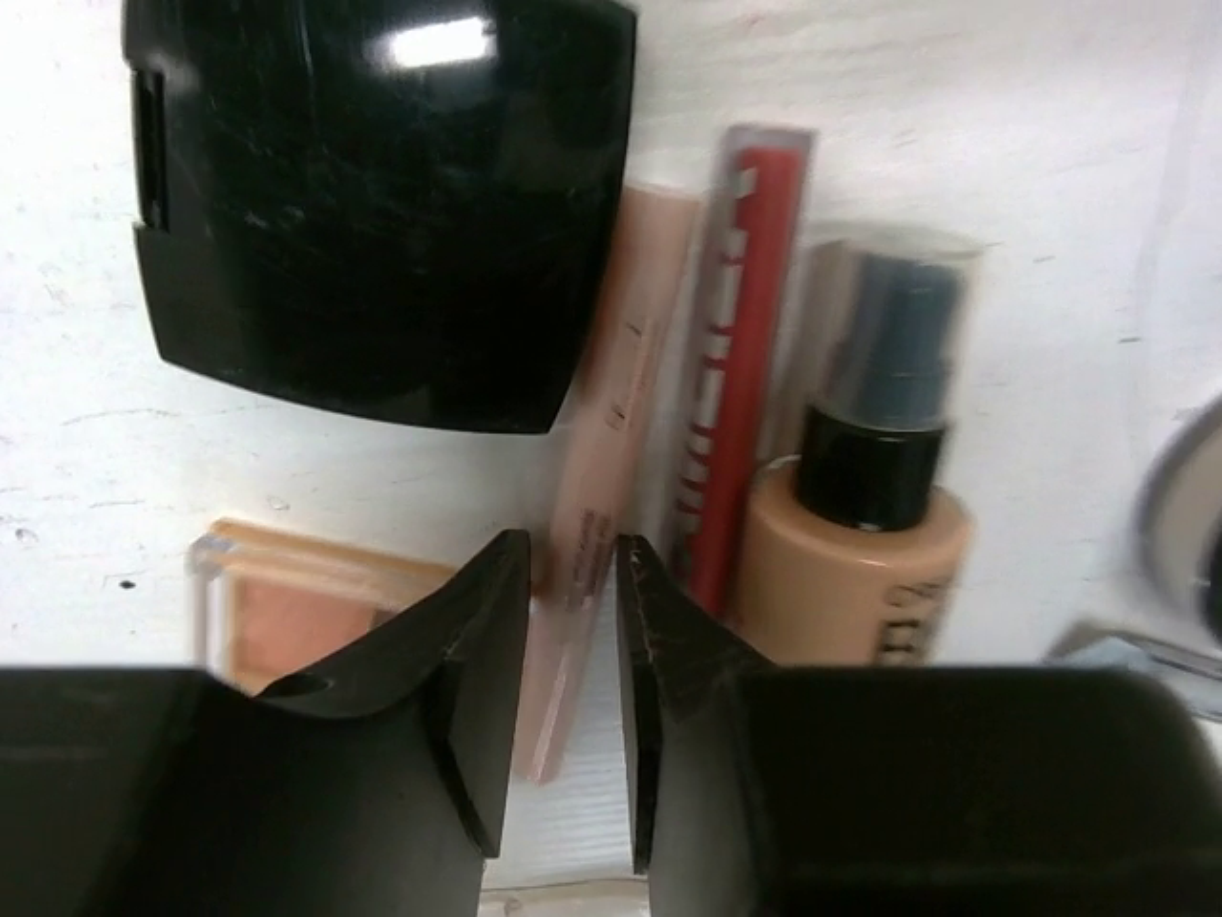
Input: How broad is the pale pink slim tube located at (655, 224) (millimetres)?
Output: 13 millimetres
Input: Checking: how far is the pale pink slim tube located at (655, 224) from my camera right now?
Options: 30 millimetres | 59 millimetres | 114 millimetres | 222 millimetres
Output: 114 millimetres
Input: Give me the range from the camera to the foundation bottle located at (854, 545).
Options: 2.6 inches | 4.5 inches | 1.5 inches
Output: 4.5 inches
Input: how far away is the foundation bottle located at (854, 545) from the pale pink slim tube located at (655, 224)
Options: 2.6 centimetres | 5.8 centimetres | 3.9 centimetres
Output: 5.8 centimetres
